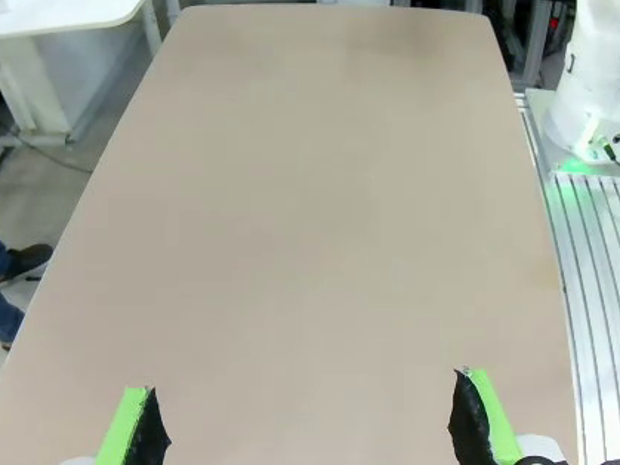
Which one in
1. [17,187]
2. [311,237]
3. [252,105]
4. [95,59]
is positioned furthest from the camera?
[95,59]

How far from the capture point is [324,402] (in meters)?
0.494

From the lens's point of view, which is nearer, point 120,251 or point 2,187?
point 120,251

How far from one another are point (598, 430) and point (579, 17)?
0.635 meters

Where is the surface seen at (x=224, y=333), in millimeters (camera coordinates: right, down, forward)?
(-88, 105, 544)

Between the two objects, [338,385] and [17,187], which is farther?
[17,187]

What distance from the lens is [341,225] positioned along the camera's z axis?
0.632m

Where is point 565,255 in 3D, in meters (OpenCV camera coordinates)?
(0.397, 0.035, 0.768)

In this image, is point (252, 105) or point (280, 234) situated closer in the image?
point (280, 234)

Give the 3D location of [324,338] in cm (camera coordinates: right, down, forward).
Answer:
(1.6, 10.7, 53.8)

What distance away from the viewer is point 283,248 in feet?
2.017

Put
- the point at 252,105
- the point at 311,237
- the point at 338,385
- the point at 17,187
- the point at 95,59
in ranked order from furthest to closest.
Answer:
the point at 95,59 → the point at 17,187 → the point at 252,105 → the point at 311,237 → the point at 338,385

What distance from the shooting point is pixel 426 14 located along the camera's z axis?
968 millimetres

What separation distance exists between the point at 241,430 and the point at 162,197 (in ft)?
1.080

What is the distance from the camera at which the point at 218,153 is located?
72.1cm

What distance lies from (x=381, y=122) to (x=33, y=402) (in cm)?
57.7

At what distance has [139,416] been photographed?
0.358ft

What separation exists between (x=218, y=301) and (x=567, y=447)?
0.393 metres

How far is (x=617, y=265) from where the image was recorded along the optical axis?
75.2 centimetres

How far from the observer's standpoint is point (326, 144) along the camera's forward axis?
727 millimetres

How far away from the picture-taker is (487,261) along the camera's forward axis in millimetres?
595

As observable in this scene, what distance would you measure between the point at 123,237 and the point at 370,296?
0.306 meters

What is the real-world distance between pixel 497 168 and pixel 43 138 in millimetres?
2156
